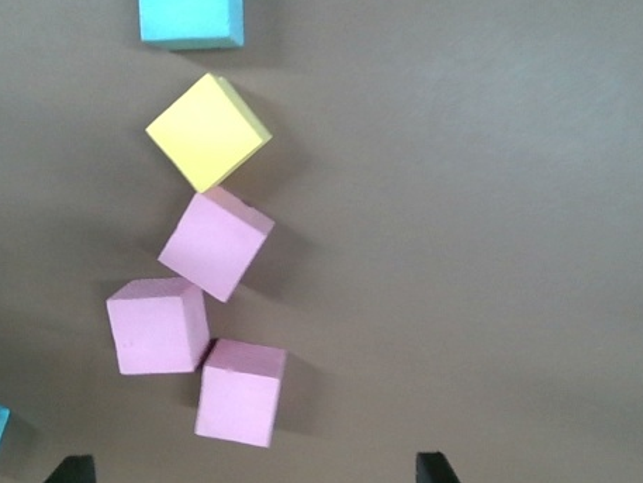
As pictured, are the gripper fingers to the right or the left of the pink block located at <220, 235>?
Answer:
right
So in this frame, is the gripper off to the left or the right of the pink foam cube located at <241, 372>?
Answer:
right
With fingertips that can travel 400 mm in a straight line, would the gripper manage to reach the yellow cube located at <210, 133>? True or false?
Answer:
true
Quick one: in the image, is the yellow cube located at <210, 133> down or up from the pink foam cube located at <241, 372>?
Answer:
up
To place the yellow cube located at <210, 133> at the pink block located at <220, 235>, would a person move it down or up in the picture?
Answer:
down
